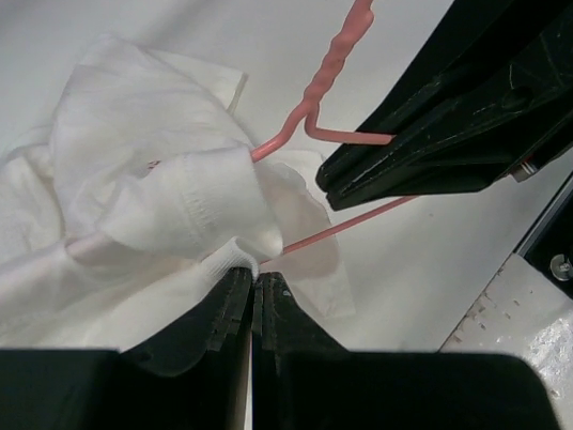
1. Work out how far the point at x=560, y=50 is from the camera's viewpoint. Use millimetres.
141 millimetres.
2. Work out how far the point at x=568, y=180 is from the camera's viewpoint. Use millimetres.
486 millimetres.
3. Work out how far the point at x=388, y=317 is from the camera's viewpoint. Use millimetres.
433 millimetres.
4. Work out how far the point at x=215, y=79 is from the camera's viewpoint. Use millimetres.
465 millimetres.
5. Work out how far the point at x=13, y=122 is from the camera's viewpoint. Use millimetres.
437 millimetres.
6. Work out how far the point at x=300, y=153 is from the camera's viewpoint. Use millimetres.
459 millimetres.
